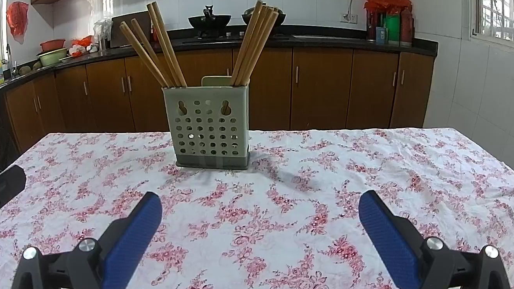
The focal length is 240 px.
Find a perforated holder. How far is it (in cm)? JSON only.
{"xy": [207, 117], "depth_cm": 35.9}
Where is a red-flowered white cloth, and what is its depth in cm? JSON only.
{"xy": [261, 275], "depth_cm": 21.2}
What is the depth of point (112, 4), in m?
1.719
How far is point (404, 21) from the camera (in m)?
1.634
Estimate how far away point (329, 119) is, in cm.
164.2
